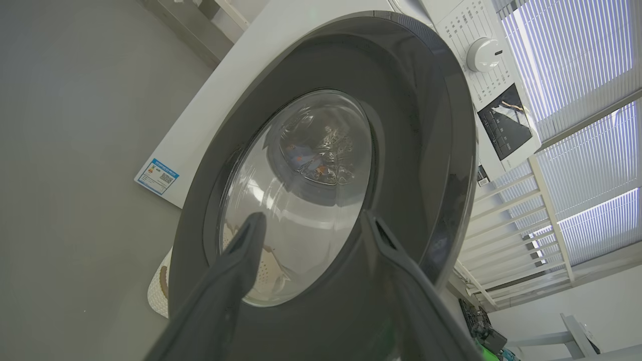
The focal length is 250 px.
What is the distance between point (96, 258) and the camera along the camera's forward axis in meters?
0.480

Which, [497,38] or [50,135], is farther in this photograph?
[50,135]

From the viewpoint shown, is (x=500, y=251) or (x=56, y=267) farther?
(x=500, y=251)

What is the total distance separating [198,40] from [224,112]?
2.547 ft

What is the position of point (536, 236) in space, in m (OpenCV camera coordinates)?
(1.427, 0.417, 1.547)

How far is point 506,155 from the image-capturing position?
1.661 ft

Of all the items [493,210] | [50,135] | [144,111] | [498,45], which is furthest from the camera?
[493,210]

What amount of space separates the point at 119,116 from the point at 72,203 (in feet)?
0.979

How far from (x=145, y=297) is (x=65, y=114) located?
49.1 cm

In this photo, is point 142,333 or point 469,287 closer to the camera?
point 142,333

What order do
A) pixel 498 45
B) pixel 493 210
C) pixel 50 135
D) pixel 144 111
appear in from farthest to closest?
pixel 493 210 → pixel 144 111 → pixel 50 135 → pixel 498 45

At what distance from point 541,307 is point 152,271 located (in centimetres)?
239.9

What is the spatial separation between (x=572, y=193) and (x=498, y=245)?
537 mm

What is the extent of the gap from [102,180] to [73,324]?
309 millimetres

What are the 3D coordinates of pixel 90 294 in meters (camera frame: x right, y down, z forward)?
(-0.440, 0.231, 0.444)

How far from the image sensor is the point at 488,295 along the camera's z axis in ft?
6.015

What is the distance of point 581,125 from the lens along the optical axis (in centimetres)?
123.2

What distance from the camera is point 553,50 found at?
1.075 m

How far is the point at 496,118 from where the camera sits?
45.7cm

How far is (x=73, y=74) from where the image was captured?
638 millimetres

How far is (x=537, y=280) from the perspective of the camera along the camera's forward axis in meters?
1.715

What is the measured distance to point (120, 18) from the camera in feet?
2.815

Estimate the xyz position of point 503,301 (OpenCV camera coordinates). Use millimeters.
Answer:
(1438, 997, 1841)
